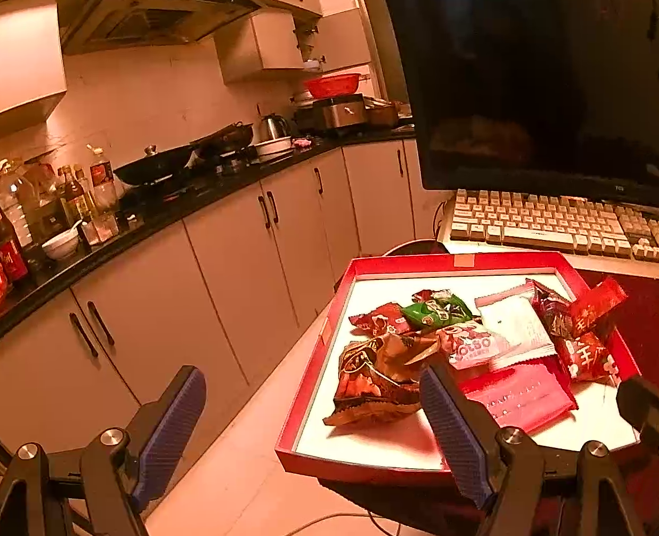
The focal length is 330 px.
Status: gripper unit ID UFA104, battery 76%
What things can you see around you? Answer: I can see a shallow box of wrapped snacks, a keyboard, a dark screen, kitchen cabinets, bottles and pans.
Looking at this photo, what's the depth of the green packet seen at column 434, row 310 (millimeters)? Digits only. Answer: 247
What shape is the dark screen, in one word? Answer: Rectangular
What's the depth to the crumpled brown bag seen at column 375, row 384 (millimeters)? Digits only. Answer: 189
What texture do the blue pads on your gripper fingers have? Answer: A fine ridged texture
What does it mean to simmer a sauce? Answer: Cook it gently just below boiling
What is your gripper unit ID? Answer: My gripper unit ID is UFA104.
